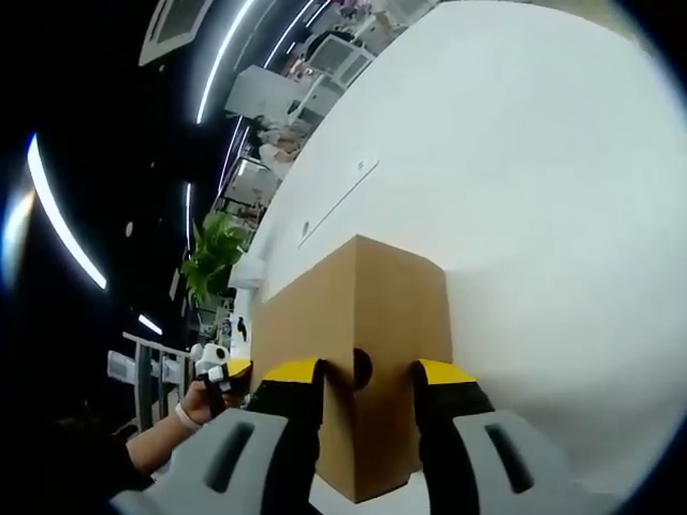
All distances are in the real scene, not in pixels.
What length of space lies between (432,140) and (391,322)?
0.226 m

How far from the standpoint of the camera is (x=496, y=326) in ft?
0.434

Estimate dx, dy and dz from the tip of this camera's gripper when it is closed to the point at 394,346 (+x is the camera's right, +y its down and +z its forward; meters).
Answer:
(0.008, -0.010, -0.014)

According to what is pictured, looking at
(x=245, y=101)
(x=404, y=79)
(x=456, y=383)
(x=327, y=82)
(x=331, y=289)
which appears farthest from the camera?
(x=245, y=101)

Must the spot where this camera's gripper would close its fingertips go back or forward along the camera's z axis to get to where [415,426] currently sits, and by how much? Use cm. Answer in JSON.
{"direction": "back", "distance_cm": 2.8}

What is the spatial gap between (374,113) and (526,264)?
16.66 inches

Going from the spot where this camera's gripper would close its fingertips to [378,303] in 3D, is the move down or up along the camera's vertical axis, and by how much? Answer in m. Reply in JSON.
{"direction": "up", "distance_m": 0.033}

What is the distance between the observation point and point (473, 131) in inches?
7.24

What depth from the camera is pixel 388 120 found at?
0.339 m

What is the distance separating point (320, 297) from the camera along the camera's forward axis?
0.463ft

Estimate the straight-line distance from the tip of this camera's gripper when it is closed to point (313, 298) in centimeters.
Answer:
5.5

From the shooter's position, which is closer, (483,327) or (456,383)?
(456,383)

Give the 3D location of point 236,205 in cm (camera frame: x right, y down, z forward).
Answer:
(-325.7, -149.9, 531.1)

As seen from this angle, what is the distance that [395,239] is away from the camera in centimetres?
24.9

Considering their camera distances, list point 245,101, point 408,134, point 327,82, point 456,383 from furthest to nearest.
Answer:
point 245,101
point 327,82
point 408,134
point 456,383

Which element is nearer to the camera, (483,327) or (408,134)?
(483,327)

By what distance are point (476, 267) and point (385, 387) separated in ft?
0.374

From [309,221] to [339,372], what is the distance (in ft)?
1.457

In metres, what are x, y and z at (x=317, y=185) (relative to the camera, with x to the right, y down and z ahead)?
(-0.104, -0.194, 0.547)

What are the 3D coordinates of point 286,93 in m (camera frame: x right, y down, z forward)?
(-1.602, -3.726, 3.819)

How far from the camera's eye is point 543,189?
0.119m

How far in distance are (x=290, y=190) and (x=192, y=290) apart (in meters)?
0.533

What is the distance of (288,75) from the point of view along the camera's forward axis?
353.4 cm

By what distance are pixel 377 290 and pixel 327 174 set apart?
17.70 inches

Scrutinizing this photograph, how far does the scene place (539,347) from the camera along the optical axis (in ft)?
0.332

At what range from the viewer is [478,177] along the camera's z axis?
0.174m

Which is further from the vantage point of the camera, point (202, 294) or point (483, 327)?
point (202, 294)
